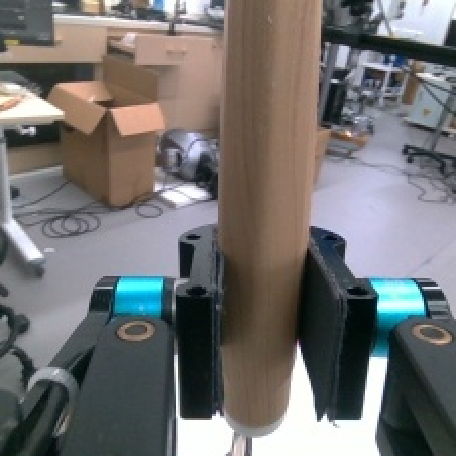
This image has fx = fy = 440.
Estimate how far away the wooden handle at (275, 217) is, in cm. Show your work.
Physical size: about 1.8 cm
Edges: (221, 215), (308, 219)
Apparent size = sqrt((308 - 221)^2 + (219 - 215)^2) = 87 px
Depth = focal length * physical size / apparent size = 440 * 1.8 / 87 = 9.1 cm
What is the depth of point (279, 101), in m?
0.08
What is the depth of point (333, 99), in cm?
391.4
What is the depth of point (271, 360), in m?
0.10
